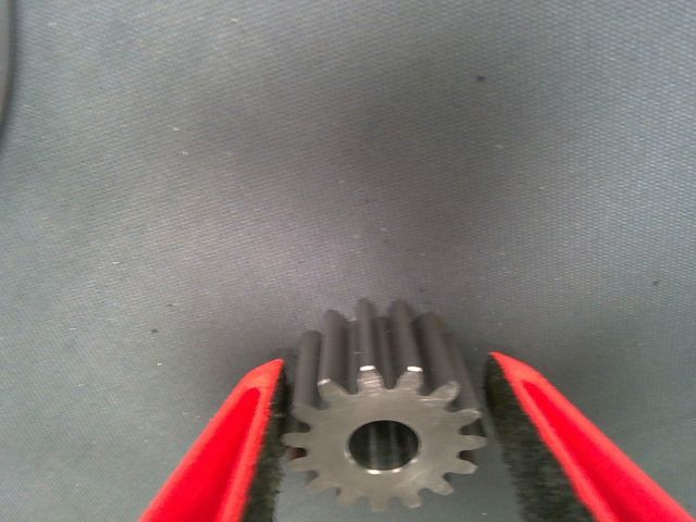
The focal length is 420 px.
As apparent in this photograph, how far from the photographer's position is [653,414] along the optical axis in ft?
0.377

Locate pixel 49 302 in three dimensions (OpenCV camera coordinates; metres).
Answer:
(-0.070, 0.008, 0.097)

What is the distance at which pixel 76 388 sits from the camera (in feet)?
0.354

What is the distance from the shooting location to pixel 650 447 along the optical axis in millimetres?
121

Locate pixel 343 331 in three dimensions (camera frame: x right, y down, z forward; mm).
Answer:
(-2, 14, 93)

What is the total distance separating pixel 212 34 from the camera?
0.241ft

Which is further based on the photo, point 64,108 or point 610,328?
point 610,328

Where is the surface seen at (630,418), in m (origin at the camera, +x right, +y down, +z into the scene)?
(0.078, 0.042, 0.115)

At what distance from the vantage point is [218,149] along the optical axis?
8.2 centimetres

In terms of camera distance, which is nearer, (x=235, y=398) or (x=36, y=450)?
(x=235, y=398)

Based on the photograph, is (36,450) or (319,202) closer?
(319,202)

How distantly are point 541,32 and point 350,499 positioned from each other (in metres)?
0.099

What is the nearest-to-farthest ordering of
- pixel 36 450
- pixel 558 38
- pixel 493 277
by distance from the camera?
pixel 558 38, pixel 493 277, pixel 36 450

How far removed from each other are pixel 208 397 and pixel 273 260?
0.044 m

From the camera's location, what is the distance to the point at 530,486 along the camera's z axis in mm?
73

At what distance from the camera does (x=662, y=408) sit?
0.114 meters

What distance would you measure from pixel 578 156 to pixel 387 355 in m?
0.055

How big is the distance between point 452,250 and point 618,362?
0.184 feet

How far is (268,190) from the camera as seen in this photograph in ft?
0.281

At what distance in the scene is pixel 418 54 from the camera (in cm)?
7.6

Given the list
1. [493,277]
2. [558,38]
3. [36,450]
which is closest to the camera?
[558,38]

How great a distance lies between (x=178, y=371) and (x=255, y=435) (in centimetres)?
4.5
